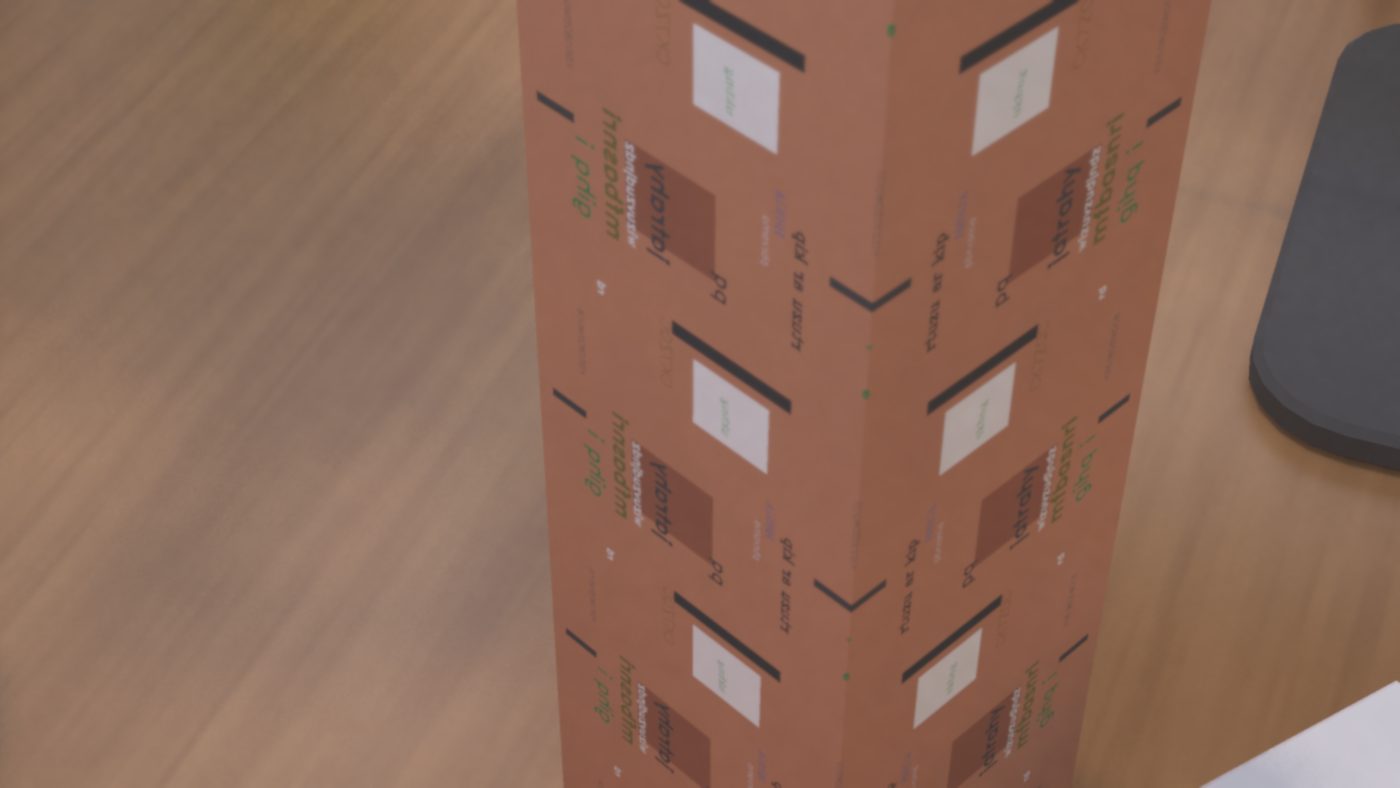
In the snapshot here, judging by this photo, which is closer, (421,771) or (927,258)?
(927,258)

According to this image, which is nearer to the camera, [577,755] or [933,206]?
[933,206]

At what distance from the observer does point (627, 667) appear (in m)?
0.402

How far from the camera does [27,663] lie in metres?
0.472

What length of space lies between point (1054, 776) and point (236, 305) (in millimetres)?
232

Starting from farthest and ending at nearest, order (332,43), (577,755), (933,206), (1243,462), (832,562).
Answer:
(332,43) > (1243,462) > (577,755) > (832,562) > (933,206)

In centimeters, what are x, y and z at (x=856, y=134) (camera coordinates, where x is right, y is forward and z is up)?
(1.9, 28.5, 3.2)

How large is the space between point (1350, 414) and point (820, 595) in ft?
0.696

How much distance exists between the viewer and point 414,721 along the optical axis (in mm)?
461

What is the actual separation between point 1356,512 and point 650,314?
225 mm

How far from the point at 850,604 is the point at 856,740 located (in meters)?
0.034

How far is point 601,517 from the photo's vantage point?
382 mm

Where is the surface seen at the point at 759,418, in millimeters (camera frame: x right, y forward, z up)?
(8, 332, -3)

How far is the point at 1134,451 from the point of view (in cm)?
51.8

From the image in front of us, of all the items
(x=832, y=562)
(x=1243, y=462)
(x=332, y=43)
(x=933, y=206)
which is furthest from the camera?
(x=332, y=43)

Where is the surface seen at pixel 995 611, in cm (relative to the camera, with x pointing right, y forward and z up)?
(4.8, 37.7, -3.5)

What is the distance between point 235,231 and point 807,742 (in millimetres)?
263

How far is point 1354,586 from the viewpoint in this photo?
19.24 inches

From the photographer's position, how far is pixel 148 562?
493mm

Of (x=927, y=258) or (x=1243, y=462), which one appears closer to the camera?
(x=927, y=258)

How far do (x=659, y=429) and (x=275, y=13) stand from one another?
33.0cm

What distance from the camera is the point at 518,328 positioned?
1.799ft

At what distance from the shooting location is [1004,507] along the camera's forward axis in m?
0.360
